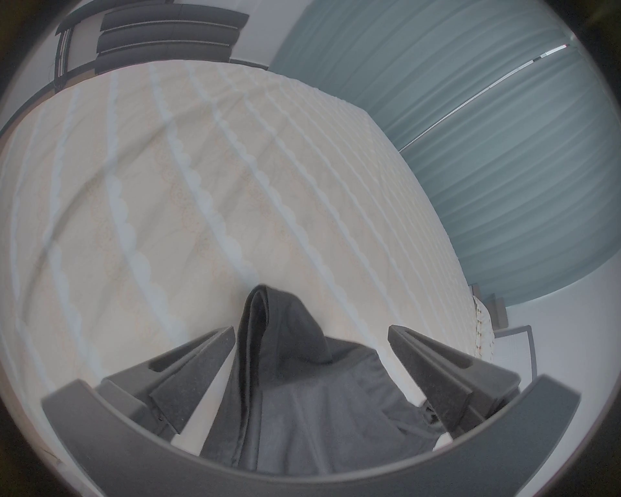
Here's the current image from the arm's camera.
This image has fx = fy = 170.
- So how far away from us is pixel 310,286 in this picture? Tell me briefly.
- Pixel 310,286 sits about 7 inches away.
- Depth check: is pixel 335,282 in front of pixel 210,212 from the camera's point of view?
- Nope.
- Which is closer: pixel 428,325, pixel 314,342? Tell me briefly.
- I'd say pixel 314,342.
- How far away does pixel 317,159 sit from the point where this was shot? Tell me briefly.
- Around 11 inches.
- Estimate the distance from the camera to pixel 378,299. Tell me briefly.
- Pixel 378,299 sits about 9 inches away.
- what's the real distance pixel 210,212 to pixel 335,282
Tell me briefly.
- approx 6 inches
